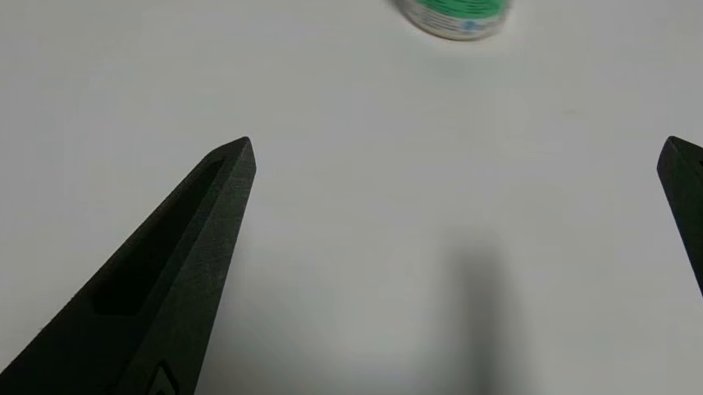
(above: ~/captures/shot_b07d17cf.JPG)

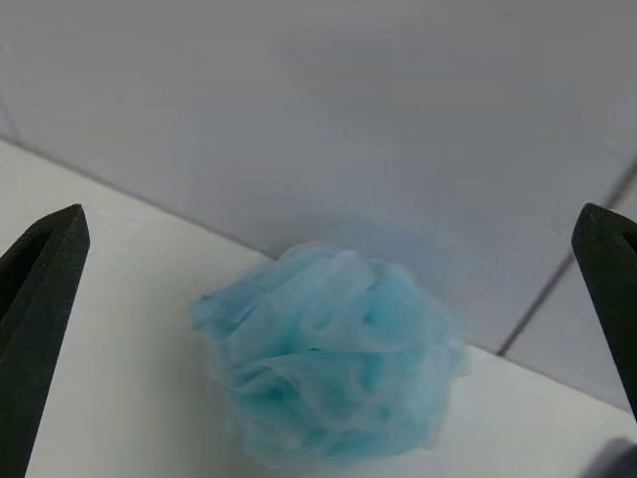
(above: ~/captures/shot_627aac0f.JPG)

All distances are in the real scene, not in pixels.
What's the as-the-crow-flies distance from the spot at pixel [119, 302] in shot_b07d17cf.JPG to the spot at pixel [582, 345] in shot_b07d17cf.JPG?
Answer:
6.5 in
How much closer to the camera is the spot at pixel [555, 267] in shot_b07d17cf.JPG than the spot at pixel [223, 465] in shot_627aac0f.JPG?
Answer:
7.3 in
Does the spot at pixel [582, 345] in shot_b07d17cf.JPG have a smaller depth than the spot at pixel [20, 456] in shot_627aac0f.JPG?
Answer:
no
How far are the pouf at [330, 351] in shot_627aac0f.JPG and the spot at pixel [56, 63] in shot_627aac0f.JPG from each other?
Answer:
10.0 in
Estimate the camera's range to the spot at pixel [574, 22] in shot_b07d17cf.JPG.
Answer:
12.4 in
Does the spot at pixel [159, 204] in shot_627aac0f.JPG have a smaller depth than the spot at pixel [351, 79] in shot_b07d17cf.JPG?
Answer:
no
